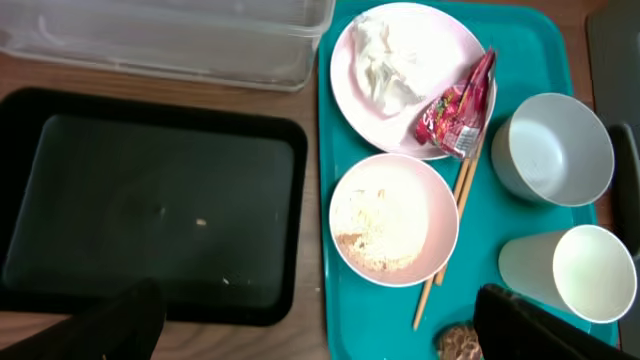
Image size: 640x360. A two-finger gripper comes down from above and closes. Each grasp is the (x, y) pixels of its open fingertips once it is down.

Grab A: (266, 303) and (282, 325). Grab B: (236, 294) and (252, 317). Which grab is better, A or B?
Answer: A

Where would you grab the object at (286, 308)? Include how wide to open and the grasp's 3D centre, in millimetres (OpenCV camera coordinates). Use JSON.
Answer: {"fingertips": [[254, 302], [275, 335]], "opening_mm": 35, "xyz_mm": [-52, 128, 301]}

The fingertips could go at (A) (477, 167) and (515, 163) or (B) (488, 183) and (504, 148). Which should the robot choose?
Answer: A

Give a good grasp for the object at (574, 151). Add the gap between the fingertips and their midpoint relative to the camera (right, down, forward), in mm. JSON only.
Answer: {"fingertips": [[485, 115], [537, 169]], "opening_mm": 82, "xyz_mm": [213, -43, 362]}

